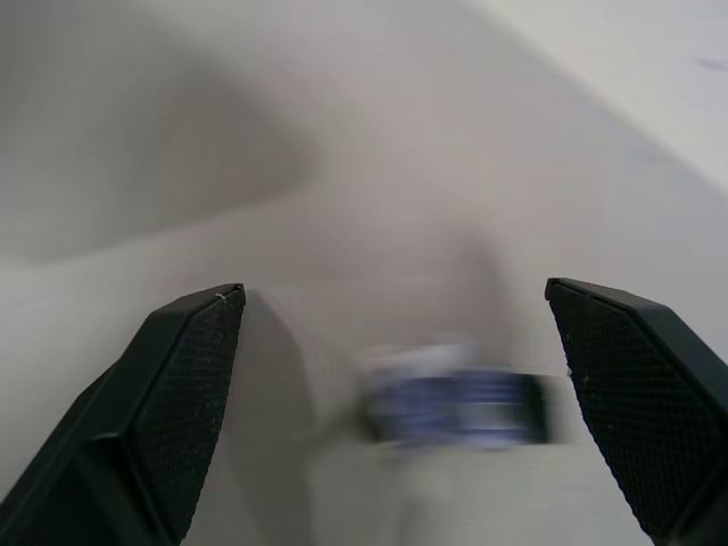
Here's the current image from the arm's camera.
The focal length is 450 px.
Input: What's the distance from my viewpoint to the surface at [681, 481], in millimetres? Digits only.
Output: 62
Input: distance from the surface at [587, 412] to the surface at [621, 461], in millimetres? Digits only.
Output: 12
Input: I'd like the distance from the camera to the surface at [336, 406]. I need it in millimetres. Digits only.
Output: 95
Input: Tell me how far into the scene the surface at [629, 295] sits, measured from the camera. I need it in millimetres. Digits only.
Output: 81
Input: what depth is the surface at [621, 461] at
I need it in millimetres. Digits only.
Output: 75
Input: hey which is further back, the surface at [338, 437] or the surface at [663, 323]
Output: surface at [338, 437]
